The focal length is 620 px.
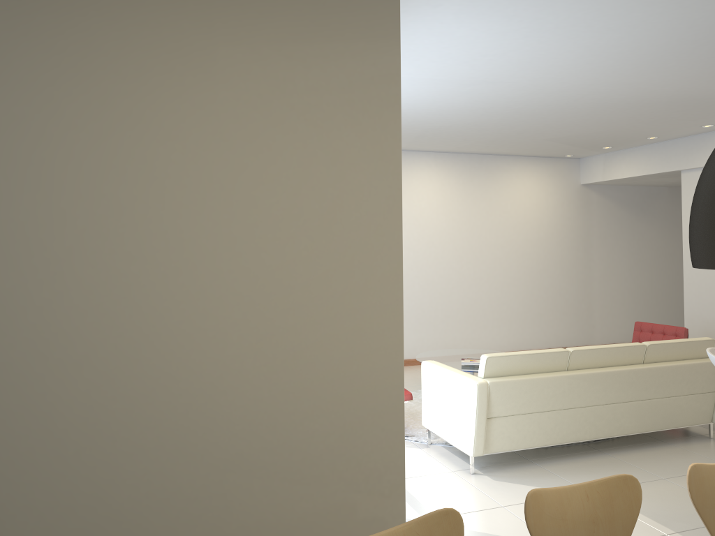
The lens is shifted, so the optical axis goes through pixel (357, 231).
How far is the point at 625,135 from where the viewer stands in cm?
809

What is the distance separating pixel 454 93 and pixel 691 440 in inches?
150

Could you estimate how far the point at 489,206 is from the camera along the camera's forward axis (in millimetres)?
9641

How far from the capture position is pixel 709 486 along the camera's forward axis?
8.00ft

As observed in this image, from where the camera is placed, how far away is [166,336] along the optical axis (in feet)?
8.01

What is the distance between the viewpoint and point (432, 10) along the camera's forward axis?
12.3ft

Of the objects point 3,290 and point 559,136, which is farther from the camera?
point 559,136

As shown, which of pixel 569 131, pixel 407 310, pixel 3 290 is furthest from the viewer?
pixel 407 310

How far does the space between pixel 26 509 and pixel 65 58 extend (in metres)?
1.68

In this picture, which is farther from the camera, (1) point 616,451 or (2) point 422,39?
(1) point 616,451

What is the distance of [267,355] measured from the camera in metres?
2.57

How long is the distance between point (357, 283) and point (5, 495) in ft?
5.07

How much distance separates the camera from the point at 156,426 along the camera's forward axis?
2.42 meters

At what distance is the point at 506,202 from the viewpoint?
9749mm

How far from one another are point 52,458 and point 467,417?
3.22m

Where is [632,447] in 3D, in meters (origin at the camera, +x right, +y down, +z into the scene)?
(2.40, 1.87, 5.38)

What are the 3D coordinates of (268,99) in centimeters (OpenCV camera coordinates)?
(-37, -56, 260)

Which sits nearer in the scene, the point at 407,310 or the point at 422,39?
the point at 422,39

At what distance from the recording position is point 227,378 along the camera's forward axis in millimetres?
2515

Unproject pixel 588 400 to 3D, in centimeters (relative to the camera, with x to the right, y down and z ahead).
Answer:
(188, 138, 502)

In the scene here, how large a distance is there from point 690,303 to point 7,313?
8.37 meters

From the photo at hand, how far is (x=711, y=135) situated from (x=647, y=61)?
382cm

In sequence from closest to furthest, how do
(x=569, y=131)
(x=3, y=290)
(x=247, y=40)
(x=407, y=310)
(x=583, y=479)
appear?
(x=3, y=290)
(x=247, y=40)
(x=583, y=479)
(x=569, y=131)
(x=407, y=310)
